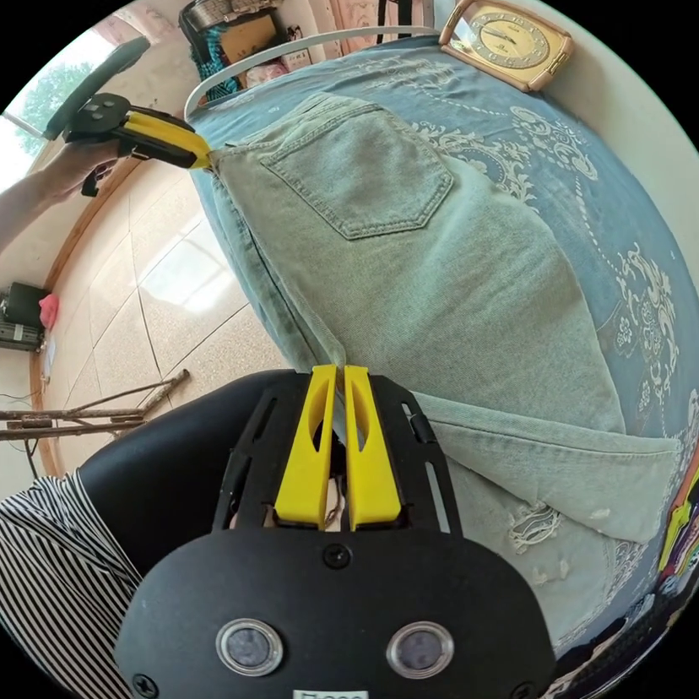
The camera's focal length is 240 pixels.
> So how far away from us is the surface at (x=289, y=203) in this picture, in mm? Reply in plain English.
The surface at (x=289, y=203) is at a depth of 259mm.
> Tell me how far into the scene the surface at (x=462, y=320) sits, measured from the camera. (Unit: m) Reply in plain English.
The camera sees the surface at (x=462, y=320) at a depth of 0.214m.
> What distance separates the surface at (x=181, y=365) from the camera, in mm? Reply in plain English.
Along the camera's viewing axis, the surface at (x=181, y=365) is 863mm out.
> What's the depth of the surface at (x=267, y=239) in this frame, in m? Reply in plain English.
Relative to the camera, the surface at (x=267, y=239) sits at a depth of 0.246m.
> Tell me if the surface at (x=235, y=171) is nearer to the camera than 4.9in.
no
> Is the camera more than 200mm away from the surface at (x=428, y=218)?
yes
